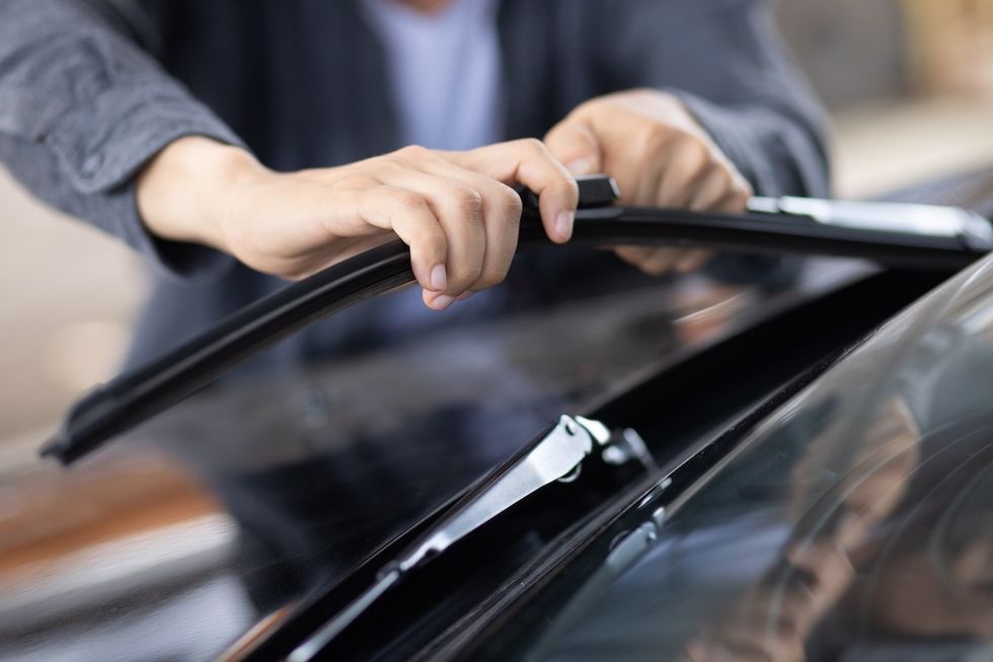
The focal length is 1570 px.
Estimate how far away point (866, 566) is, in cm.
50.5
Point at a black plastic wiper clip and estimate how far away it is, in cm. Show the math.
Position in the image: (588, 193)
Endpoints: (521, 199), (619, 189)
Size in the image = √((619 - 521)² + (199 - 189)²) = 99 px
Real size ≈ 4.2 cm
Depth = focal length × real size / size in the image = 1570 × 4.2 / 99 = 66.6 cm
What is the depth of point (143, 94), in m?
0.829
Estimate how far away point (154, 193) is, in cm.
81.5
